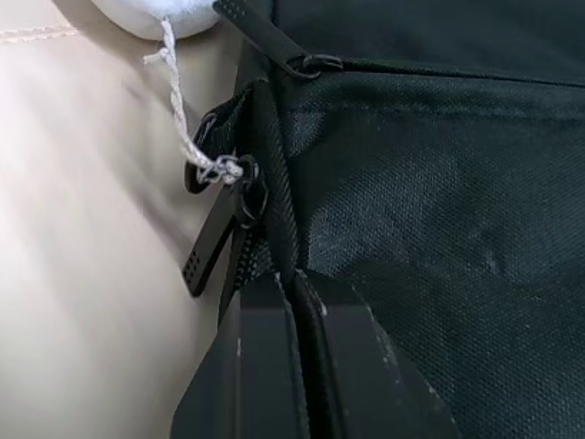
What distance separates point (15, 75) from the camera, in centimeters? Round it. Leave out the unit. 14
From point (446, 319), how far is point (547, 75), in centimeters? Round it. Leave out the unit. 9
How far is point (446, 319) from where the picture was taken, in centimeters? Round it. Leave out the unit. 10
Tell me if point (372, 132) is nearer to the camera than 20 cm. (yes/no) yes
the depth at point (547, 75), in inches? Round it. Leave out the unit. 6
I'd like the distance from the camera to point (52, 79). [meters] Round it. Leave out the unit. 0.15
